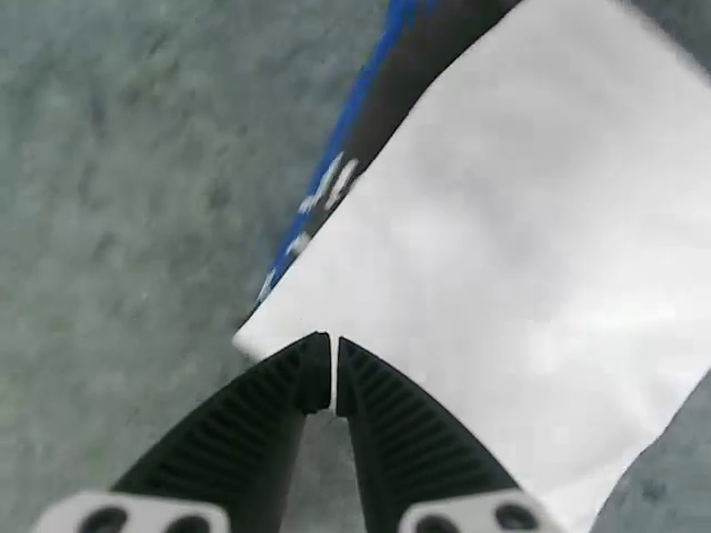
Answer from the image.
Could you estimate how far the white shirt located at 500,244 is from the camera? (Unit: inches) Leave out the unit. 7.2
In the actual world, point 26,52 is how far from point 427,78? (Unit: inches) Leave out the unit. 6.1
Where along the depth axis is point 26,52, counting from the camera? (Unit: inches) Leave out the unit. 7.6
